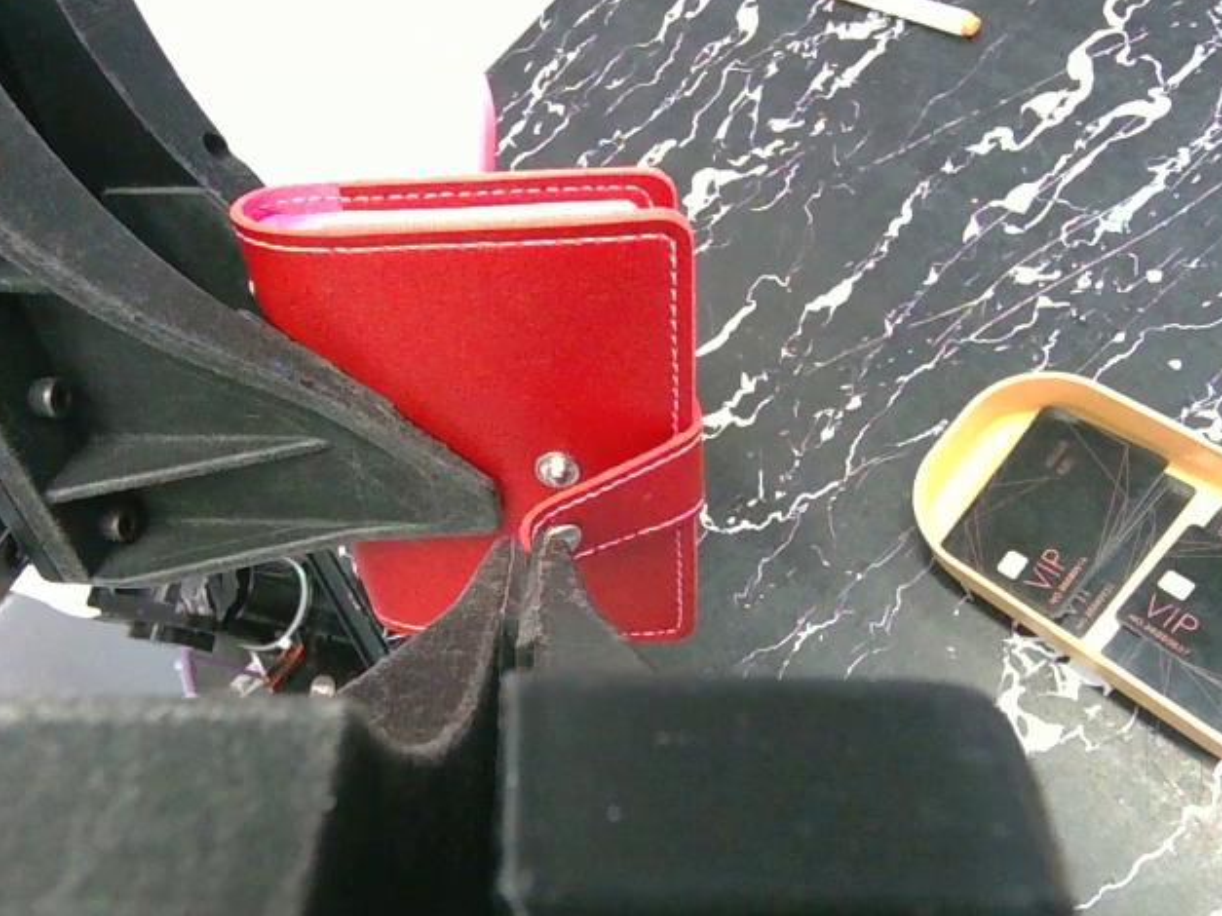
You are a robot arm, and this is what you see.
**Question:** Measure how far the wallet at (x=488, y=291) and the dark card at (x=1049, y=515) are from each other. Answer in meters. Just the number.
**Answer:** 0.339

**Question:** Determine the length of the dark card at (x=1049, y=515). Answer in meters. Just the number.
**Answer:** 0.083

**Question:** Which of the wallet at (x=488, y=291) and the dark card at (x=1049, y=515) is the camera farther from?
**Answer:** dark card

